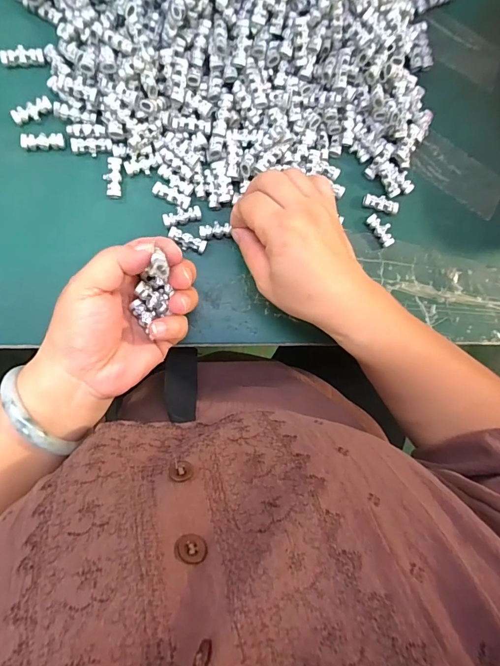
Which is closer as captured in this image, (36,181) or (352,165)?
(36,181)

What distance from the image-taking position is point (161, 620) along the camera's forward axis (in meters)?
0.154

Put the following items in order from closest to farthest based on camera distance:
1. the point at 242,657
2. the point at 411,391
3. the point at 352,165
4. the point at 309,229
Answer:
the point at 242,657, the point at 309,229, the point at 411,391, the point at 352,165

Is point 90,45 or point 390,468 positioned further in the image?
point 90,45

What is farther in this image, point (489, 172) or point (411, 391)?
point (489, 172)

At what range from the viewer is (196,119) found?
1.010 ft

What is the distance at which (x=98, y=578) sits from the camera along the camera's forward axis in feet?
0.527

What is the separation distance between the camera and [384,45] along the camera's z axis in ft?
1.005

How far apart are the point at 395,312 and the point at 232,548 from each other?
188 mm

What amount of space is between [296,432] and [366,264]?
171 mm

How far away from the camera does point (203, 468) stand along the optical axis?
0.692ft

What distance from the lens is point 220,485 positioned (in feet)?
0.674

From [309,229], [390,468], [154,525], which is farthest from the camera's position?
[309,229]

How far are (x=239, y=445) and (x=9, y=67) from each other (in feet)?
1.076

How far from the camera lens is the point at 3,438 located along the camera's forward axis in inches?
9.22

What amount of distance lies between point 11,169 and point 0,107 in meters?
0.048

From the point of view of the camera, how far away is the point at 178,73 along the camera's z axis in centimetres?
29.8

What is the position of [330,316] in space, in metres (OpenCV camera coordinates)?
(0.055, -0.011, 0.265)

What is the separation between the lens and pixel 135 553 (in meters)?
0.169

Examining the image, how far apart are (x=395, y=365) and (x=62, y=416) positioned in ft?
0.733

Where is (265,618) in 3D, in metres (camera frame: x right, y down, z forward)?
(0.006, 0.111, 0.153)

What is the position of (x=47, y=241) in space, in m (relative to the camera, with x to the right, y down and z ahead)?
(-0.154, -0.070, 0.299)

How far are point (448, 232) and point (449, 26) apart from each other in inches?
7.45
